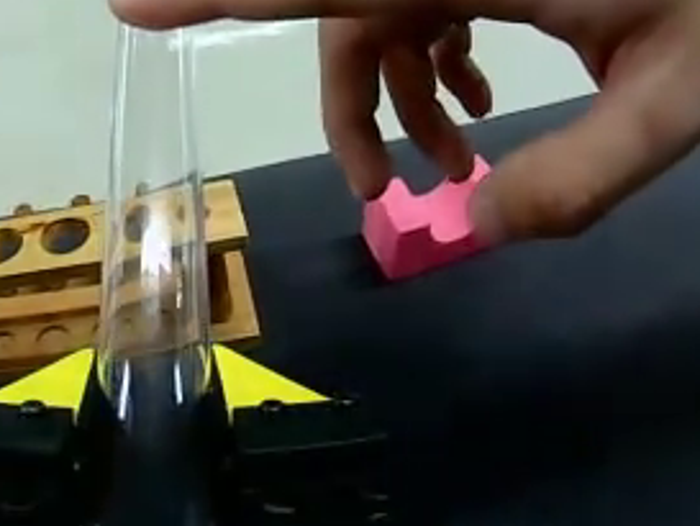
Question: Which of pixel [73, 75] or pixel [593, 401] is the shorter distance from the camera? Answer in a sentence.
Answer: Pixel [593, 401] is closer to the camera.

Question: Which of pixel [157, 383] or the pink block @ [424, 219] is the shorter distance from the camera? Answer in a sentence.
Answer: Pixel [157, 383] is closer to the camera.

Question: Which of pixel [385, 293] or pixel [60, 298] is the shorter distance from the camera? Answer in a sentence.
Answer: Pixel [60, 298] is closer to the camera.

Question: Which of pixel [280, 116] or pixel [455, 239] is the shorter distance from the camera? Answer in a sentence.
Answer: Pixel [455, 239] is closer to the camera.

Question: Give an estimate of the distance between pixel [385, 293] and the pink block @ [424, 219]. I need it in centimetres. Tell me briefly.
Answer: About 4.6 cm apart.

